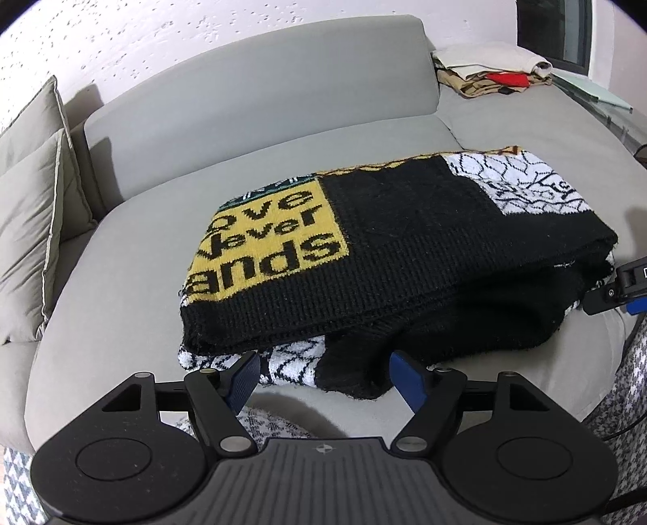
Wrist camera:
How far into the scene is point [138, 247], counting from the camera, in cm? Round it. around 45cm
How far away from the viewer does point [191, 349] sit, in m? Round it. around 0.22m
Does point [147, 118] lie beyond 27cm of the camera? yes
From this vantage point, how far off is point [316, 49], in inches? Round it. around 20in
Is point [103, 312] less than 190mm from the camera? no
